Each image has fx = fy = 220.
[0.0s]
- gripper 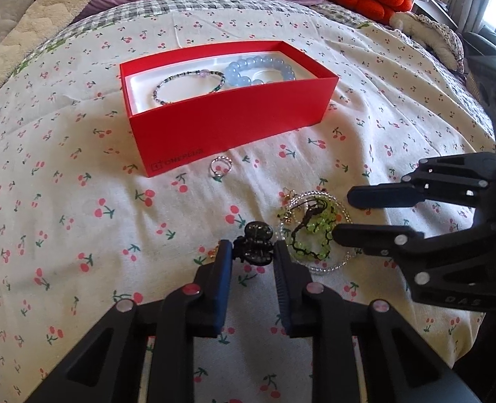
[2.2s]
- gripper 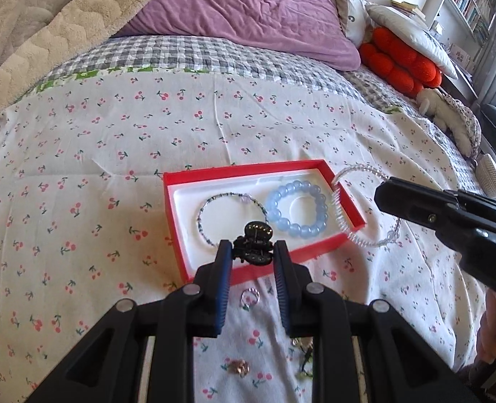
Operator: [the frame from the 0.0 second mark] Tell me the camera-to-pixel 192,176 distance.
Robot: It's 15.8 centimeters away.
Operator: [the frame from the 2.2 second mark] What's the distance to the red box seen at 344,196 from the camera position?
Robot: The red box seen at 344,196 sits about 22.3 centimeters away.
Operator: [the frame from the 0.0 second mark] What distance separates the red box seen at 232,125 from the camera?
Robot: It's 15.5 centimeters away.
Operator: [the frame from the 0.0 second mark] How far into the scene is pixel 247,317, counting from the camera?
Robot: Estimated at 11.7 centimeters.
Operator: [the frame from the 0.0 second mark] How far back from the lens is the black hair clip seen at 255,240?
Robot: That's 11.7 centimeters.
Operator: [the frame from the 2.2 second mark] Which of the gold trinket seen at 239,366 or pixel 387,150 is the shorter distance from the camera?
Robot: Should be the gold trinket seen at 239,366.
